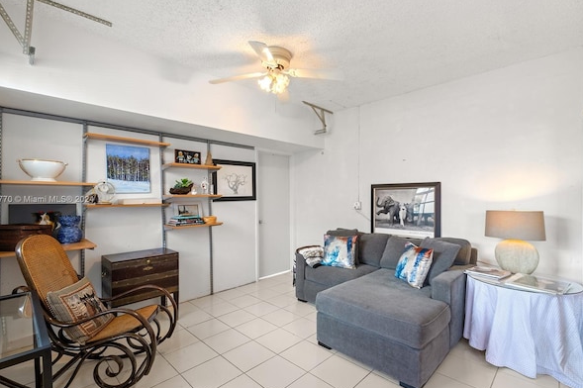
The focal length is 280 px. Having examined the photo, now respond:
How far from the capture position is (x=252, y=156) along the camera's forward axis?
448 cm

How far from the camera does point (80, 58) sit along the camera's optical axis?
2.38 m

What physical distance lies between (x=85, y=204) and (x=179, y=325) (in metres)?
1.58

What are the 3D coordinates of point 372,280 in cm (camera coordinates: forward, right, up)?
(285, 83, -89)

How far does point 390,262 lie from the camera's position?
3.29 metres

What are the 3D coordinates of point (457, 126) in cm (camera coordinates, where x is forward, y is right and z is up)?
(340, 199, 81)

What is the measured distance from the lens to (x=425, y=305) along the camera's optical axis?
2.21 meters

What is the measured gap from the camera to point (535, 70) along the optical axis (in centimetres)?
291

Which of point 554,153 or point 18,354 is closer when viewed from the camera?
point 18,354

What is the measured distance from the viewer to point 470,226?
328 cm

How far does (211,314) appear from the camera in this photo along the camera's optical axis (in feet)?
10.6

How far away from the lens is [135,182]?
319 cm

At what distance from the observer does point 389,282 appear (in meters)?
2.80

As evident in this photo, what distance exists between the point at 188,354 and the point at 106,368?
0.63m

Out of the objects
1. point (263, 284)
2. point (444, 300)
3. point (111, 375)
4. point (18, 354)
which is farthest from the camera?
point (263, 284)

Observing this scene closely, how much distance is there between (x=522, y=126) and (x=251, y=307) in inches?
143

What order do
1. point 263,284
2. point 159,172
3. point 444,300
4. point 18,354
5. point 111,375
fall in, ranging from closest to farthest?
point 18,354 < point 111,375 < point 444,300 < point 159,172 < point 263,284

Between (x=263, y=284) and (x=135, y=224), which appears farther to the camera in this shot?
(x=263, y=284)

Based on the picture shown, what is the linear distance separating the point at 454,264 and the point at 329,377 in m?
1.79

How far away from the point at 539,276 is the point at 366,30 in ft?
9.11

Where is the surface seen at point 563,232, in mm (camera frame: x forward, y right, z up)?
(2716, 2593, -366)

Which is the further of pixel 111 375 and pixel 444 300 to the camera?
pixel 444 300

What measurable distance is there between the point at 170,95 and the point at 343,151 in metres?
2.69
